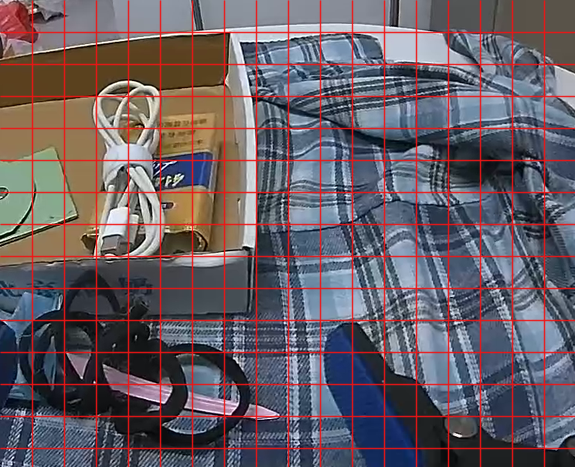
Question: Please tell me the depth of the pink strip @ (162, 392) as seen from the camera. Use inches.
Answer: 6.4 inches.

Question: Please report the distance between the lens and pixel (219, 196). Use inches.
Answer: 9.4 inches.

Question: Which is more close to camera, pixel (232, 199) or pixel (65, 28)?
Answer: Pixel (232, 199).

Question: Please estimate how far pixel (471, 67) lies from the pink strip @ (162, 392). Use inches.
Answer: 13.6 inches.

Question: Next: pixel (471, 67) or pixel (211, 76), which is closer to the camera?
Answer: Pixel (211, 76).

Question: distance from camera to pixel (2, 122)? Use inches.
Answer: 11.2 inches.

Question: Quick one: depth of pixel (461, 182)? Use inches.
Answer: 10.1 inches.

